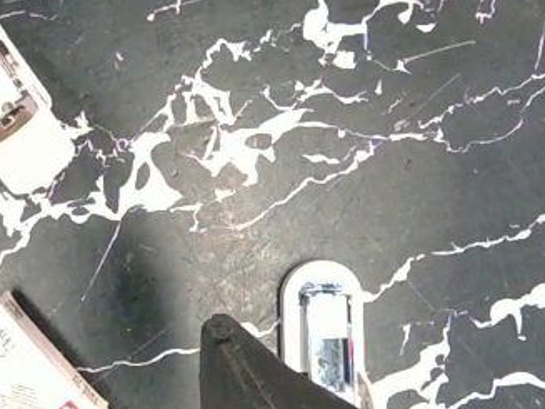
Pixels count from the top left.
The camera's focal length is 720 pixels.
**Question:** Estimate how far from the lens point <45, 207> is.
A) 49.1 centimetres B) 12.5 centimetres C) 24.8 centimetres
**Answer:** C

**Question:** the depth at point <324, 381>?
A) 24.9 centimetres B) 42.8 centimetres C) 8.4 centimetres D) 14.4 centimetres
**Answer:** A

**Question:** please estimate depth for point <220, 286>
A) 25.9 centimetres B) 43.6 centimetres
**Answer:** A

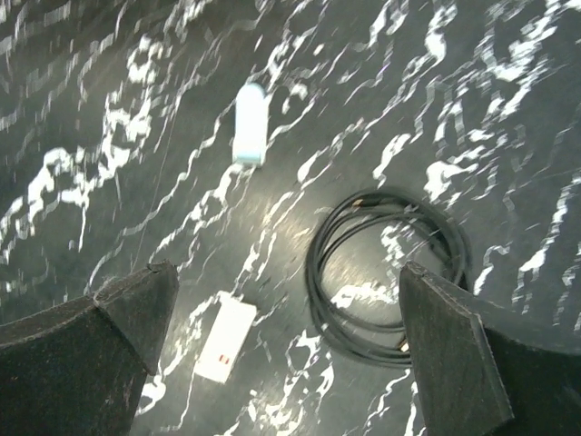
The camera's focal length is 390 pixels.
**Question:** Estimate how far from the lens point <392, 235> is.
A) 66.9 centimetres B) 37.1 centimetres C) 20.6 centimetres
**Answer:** B

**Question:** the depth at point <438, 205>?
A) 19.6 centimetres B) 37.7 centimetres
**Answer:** B

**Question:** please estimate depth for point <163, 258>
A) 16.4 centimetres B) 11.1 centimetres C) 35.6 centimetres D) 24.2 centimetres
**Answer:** C

